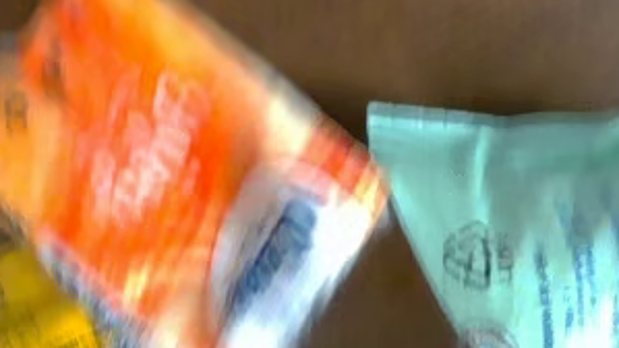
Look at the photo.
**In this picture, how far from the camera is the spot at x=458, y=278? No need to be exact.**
11 centimeters

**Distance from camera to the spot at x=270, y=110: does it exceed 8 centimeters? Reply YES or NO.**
YES

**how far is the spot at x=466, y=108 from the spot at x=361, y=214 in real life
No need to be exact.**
4 centimeters

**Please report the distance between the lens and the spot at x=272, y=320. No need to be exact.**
12 centimeters

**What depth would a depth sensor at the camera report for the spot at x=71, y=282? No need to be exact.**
13 centimeters

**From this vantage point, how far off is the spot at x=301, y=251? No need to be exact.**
12 centimeters

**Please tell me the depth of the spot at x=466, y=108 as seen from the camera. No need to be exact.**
15 centimeters

